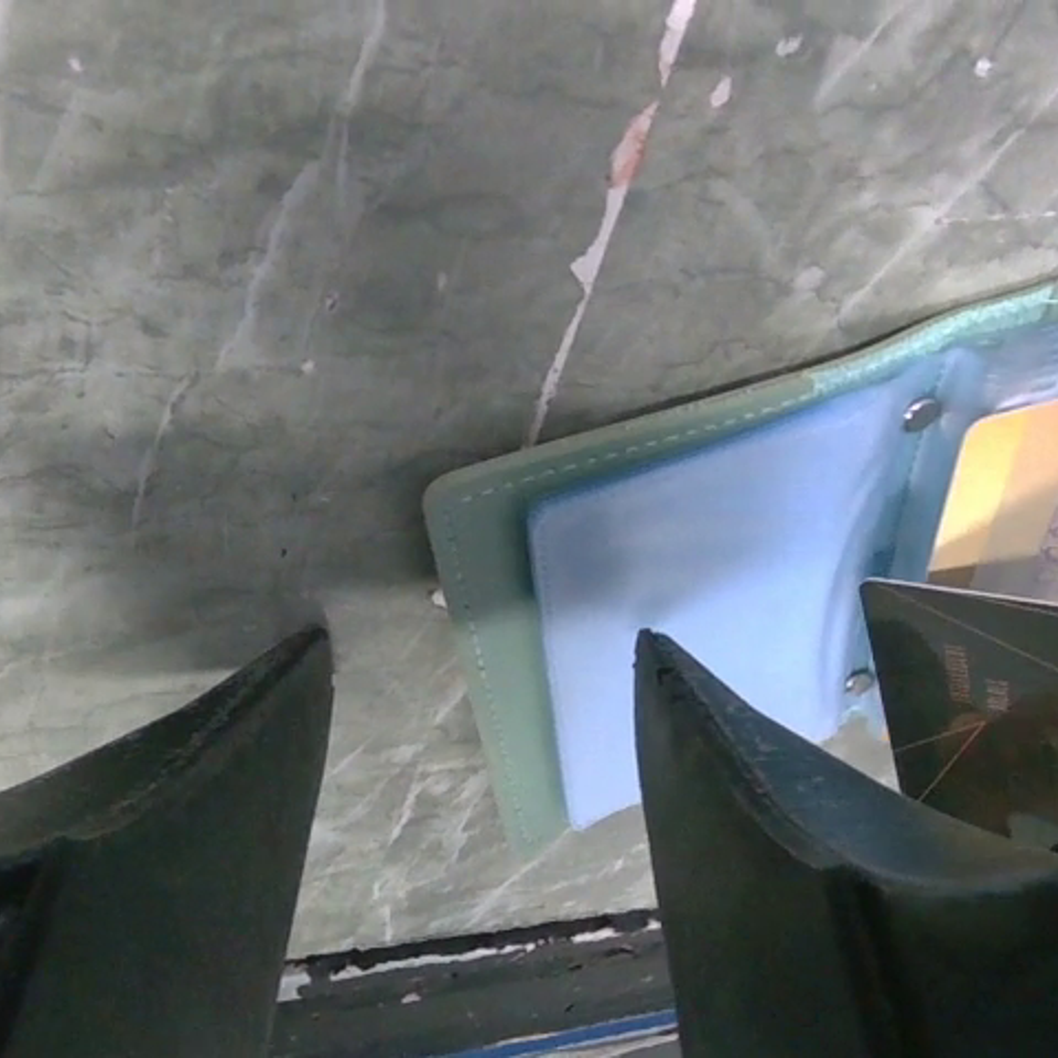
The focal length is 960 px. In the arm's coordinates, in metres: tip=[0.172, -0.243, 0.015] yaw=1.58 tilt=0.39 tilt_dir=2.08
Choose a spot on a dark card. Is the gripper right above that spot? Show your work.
Dark card: at (1050, 706)
Going straight down, the gripper lands at: (466, 619)
Gap right in the picture: about 0.088 m
Gap up in the picture: about -0.012 m
Picture right, in the arm's axes = (cos(yaw), sin(yaw)) = (cos(1.58), sin(1.58)) = (-0.009, 1.000)
Picture up, in the arm's axes = (-sin(yaw), cos(yaw)) = (-1.000, -0.009)
Move = gap right * picture right + gap up * picture up = 0.088 * (-0.009, 1.000) + (-0.012) * (-1.000, -0.009) = (0.011, 0.088) m
Target = tip + move = (0.172, -0.243) + (0.011, 0.088) = (0.183, -0.155) m
Distance to move = sqrt(0.011^2 + 0.088^2) = 0.089 m
Lined up (within 0.02 m)? 0.089 >= 0.02, so no
